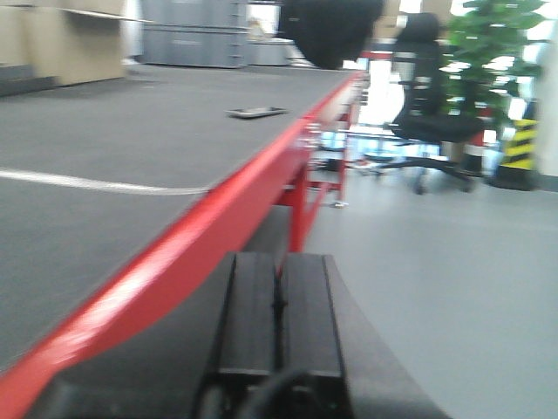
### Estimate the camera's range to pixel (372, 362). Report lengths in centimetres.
7.7 cm.

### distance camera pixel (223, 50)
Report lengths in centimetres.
277.7 cm.

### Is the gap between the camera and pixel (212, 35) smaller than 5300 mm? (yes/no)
Yes.

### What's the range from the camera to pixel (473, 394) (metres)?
1.402 m.

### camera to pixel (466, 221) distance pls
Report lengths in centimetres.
273.5 cm.

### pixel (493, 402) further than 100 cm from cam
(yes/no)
Yes.

